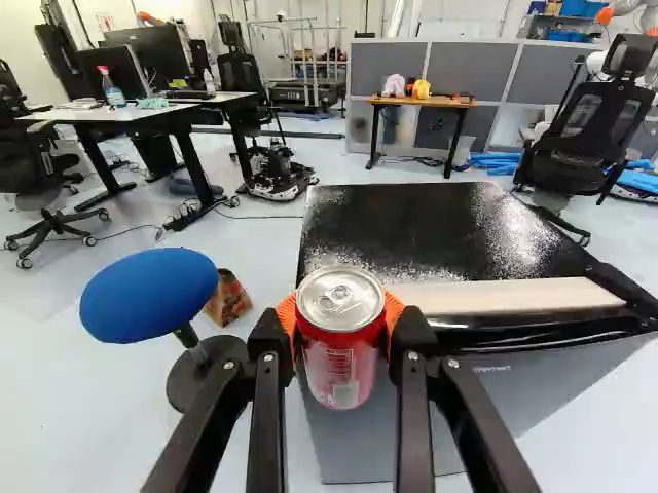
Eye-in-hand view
Operator: Estimate the depth separation of the spot at (301, 115) relative to the spot at (535, 401). Round it.
Robot: 4.6 m
Operator: Estimate the distance from the camera to the spot at (219, 138). Round it.
Robot: 4.0 m
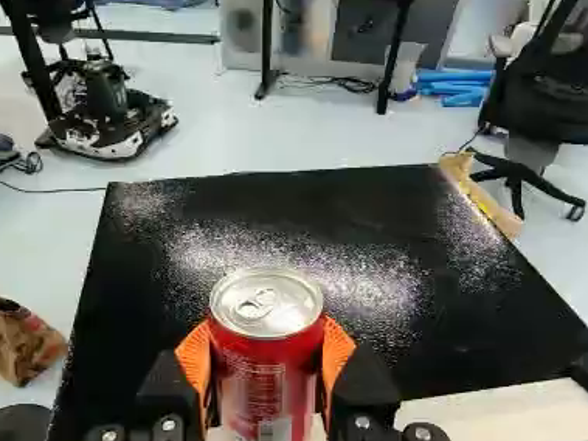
Operator: Estimate the depth separation of the spot at (456, 0) relative to the spot at (10, 395). Round it.
Robot: 1.9 m
Operator: Estimate the distance from the camera to the spot at (374, 148). Round it.
Robot: 2.4 m
